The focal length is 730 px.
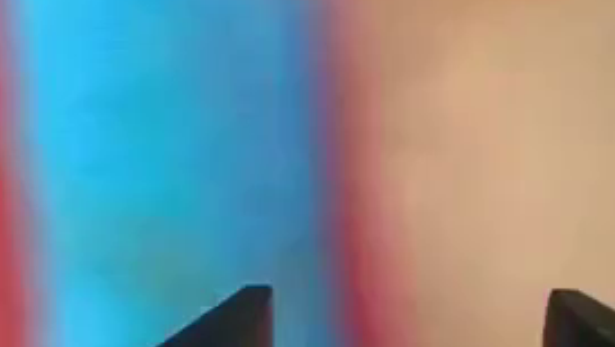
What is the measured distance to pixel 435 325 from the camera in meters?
0.201

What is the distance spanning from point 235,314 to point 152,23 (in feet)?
0.423

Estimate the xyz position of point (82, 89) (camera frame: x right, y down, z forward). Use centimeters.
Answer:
(-5.9, -2.2, 19.7)

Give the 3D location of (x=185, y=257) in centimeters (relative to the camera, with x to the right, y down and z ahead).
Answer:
(-3.2, 2.3, 19.7)

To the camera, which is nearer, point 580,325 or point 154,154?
point 580,325

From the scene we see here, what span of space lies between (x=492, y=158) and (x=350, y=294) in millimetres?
56

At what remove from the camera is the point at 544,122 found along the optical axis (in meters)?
0.209

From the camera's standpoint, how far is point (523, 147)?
20.8 cm

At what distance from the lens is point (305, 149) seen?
21.2cm

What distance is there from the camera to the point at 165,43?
0.201 meters

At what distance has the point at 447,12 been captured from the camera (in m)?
0.218

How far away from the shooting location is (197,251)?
0.651 feet

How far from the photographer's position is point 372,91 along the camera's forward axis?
216 millimetres

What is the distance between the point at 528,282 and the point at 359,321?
49 mm

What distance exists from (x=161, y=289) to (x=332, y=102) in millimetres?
73

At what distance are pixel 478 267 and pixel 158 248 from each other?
0.289 feet

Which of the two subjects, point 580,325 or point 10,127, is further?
point 10,127

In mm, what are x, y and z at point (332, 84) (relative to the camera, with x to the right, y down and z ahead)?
(8, -26, 218)

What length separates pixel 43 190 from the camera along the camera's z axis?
0.650 feet
